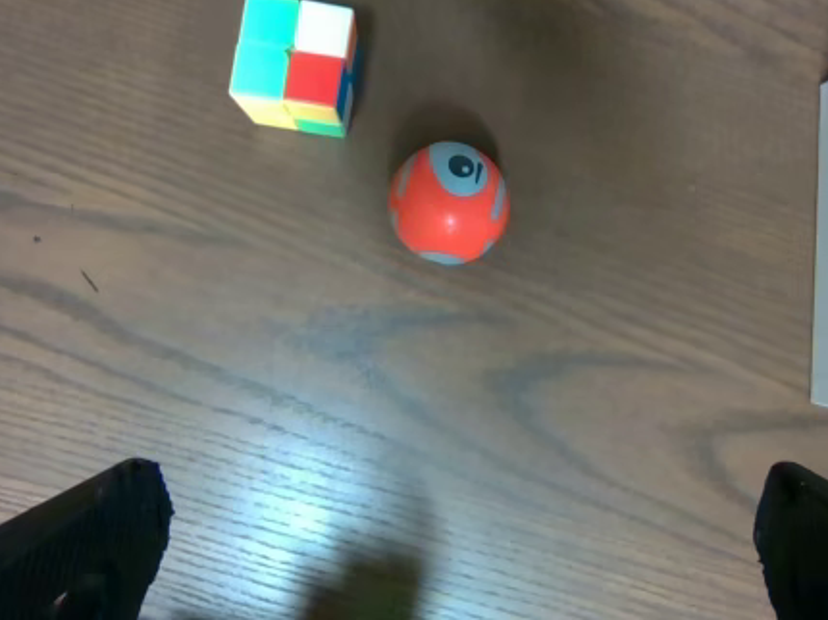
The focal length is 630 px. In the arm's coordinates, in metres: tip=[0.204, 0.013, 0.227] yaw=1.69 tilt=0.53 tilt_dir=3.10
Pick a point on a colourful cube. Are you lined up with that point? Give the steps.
Colourful cube: at (291, 77)
Going straight down, the gripper lands at: (405, 368)
Offset right in the image ≈ -0.055 m
Offset up in the image ≈ 0.135 m
Image right, in the arm's axes = (cos(yaw), sin(yaw)) = (cos(1.69), sin(1.69)) = (-0.119, 0.993)
Image up, in the arm's axes = (-sin(yaw), cos(yaw)) = (-0.993, -0.119)
Move = offset right * image right + offset up * image up = -0.055 * (-0.119, 0.993) + 0.135 * (-0.993, -0.119) = (-0.128, -0.071) m
New position = tip + move = (0.204, 0.013) + (-0.128, -0.071) = (0.076, -0.058) m
Distance to move = sqrt((-0.128)^2 + (-0.071)^2) = 0.146 m
Lined up (within 0.02 m)? 0.146 >= 0.02, so no
